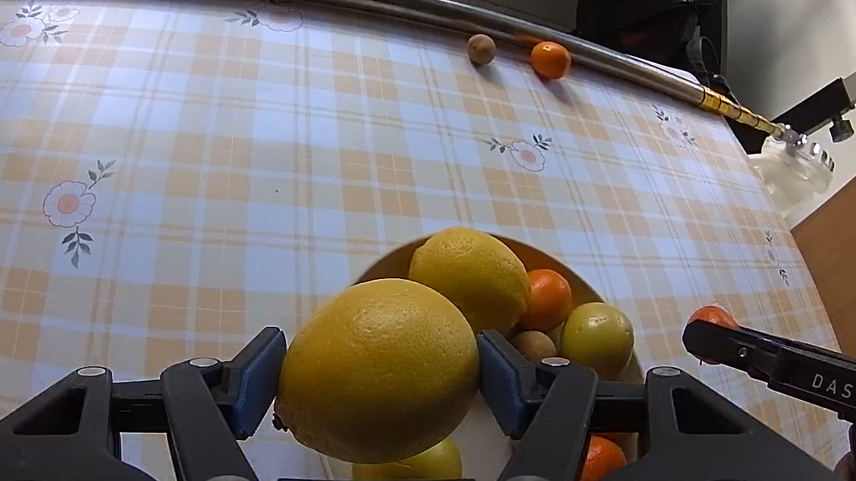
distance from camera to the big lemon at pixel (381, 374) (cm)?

From the viewpoint of this photo, the big lemon at pixel (381, 374) is 11.2 centimeters away.

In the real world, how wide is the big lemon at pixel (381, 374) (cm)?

The width across the big lemon at pixel (381, 374) works out to 4.6 centimeters.

